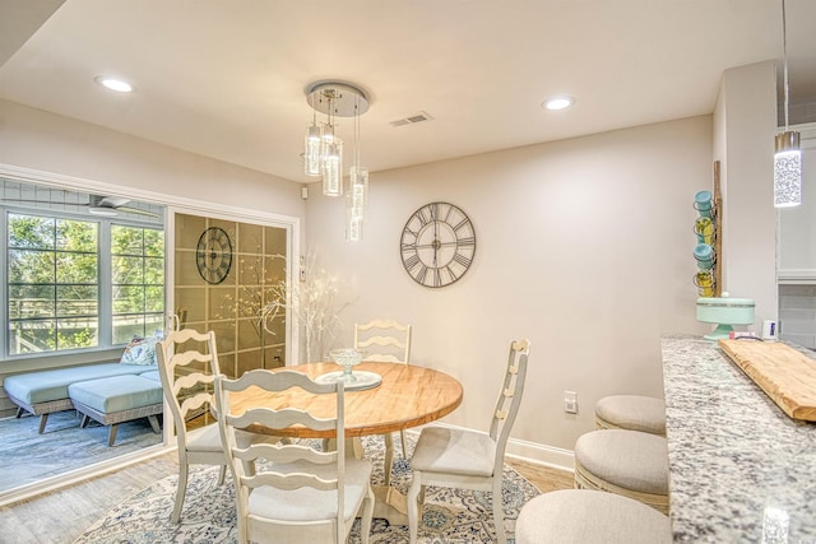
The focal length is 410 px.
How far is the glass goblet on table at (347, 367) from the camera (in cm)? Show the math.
Opposite edges: (347, 348), (347, 382)
Physical size ~ 19.5 cm
Size in pixels = 382 - 348 = 34 px
Distance from the camera = focal length * physical size / size in pixels = 410 * 19.5 / 34 = 235.1 cm
